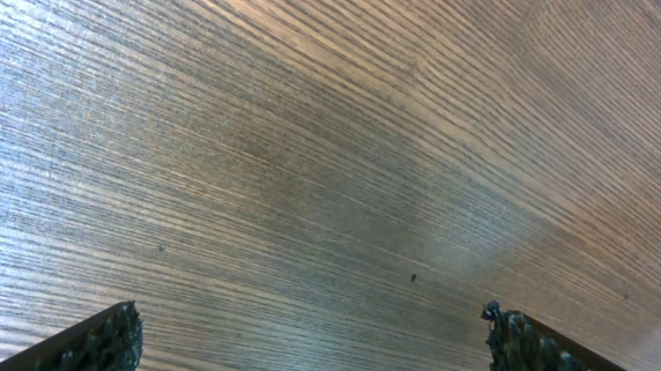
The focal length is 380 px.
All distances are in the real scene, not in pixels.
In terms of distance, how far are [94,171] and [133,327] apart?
0.181 feet

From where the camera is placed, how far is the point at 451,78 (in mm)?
153

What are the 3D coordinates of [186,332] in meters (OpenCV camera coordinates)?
(-0.056, 0.058, 0.144)

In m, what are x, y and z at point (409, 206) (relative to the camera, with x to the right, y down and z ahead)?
(0.034, 0.009, 0.163)

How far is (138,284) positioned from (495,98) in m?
0.161

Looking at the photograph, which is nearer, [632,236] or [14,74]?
[14,74]

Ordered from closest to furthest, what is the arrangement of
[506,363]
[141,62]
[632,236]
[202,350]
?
[506,363] → [141,62] → [202,350] → [632,236]

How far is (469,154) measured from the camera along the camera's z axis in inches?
6.55

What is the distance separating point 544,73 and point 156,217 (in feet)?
0.566

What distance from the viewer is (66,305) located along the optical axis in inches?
4.97

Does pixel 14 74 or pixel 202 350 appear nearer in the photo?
pixel 14 74

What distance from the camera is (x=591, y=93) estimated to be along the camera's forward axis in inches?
7.13

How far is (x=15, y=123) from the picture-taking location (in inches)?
4.26

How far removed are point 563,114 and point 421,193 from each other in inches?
3.23

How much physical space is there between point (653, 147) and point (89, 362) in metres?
0.269

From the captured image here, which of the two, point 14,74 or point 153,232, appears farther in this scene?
point 153,232

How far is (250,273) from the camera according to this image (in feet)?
0.480

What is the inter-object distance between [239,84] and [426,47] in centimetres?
7.3

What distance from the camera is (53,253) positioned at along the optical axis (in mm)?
121

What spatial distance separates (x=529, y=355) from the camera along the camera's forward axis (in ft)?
0.271

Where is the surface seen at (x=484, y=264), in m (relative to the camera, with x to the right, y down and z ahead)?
(0.078, 0.040, 0.188)

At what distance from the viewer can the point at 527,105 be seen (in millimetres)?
170

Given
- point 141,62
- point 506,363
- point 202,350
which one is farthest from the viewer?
point 202,350
